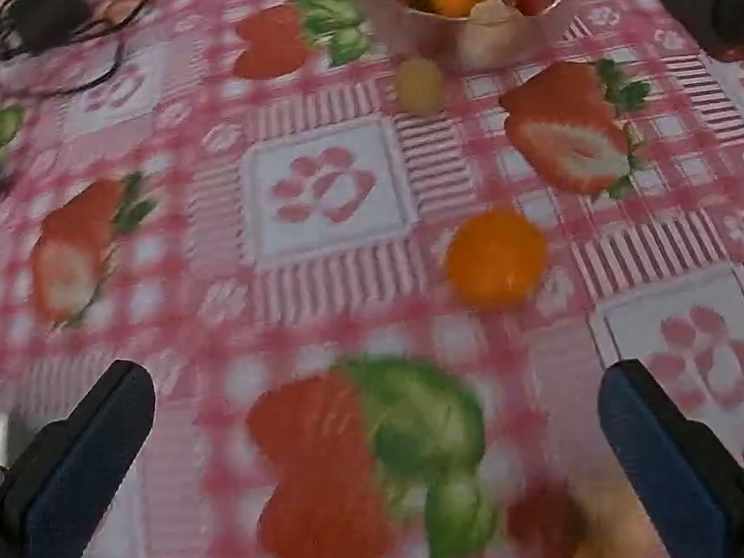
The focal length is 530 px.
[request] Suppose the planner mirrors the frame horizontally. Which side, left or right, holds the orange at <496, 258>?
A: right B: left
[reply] B: left
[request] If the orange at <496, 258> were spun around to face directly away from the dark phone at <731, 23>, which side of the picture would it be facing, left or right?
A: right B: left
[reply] B: left
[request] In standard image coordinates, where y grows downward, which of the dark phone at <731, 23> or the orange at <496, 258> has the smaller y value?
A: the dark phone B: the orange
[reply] A: the dark phone
